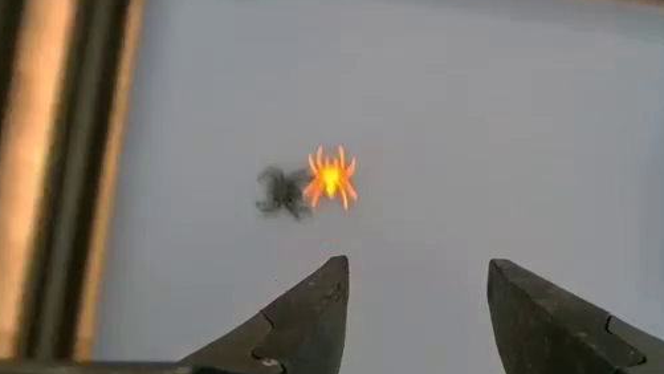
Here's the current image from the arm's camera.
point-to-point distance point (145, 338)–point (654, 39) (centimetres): 36.5
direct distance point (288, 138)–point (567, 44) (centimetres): 18.7
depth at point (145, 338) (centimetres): 25.0
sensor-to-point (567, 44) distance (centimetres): 26.6
